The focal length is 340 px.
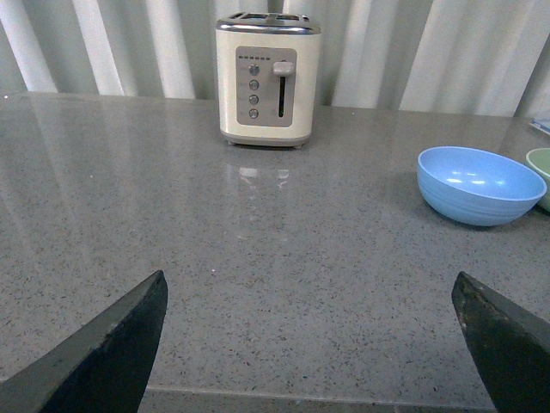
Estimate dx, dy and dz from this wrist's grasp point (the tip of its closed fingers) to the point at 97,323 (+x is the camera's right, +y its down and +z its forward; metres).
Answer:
(-0.048, 0.003, -0.027)

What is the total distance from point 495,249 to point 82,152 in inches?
22.94

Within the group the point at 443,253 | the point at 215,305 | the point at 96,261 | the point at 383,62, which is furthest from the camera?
the point at 383,62

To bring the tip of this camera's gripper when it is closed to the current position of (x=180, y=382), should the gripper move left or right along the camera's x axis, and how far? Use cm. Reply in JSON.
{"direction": "left", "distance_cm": 7.1}

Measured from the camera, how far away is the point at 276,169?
0.505m

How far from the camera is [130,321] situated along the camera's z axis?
7.7 centimetres

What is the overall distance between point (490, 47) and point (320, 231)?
0.665 m

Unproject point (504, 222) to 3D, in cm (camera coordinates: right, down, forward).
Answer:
(25.0, 1.2, 36.9)

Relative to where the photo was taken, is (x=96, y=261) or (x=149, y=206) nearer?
(x=96, y=261)

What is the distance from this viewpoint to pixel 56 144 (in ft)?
1.845

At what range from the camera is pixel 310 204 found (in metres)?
0.427

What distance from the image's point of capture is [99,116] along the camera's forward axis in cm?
69.6

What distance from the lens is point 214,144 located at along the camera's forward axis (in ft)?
1.914

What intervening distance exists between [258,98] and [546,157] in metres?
0.410

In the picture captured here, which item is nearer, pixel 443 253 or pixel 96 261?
pixel 96 261

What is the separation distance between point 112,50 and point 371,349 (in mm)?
780

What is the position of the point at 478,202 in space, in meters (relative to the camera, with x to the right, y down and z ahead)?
(0.208, -0.009, 0.348)

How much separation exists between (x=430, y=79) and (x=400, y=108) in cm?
8.8

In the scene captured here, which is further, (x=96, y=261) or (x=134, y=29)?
(x=134, y=29)

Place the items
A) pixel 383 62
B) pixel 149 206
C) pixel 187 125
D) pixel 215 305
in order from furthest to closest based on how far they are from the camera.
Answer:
1. pixel 383 62
2. pixel 187 125
3. pixel 149 206
4. pixel 215 305

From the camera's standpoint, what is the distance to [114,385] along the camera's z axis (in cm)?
7.3

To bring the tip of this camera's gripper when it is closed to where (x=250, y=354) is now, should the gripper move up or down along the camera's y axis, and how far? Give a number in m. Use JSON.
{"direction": "down", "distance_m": 0.081}

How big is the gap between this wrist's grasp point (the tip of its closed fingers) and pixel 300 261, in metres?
0.234

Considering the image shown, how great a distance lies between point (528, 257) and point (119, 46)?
82.3cm

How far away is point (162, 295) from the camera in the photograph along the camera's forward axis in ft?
0.318

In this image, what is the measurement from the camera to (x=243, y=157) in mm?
537

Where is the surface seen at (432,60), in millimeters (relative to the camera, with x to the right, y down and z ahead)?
(342, -327, 737)
